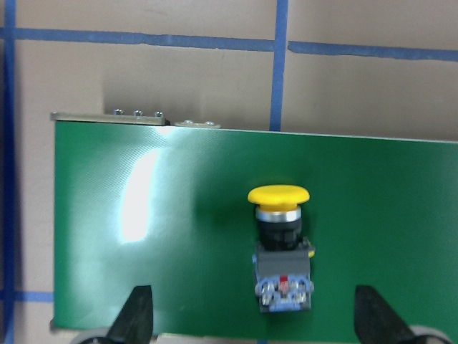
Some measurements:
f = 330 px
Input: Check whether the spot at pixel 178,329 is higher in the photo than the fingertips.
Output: no
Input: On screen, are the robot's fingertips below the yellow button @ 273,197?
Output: yes
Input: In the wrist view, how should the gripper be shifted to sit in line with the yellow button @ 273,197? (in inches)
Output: right: 0.6 inches, up: 1.4 inches
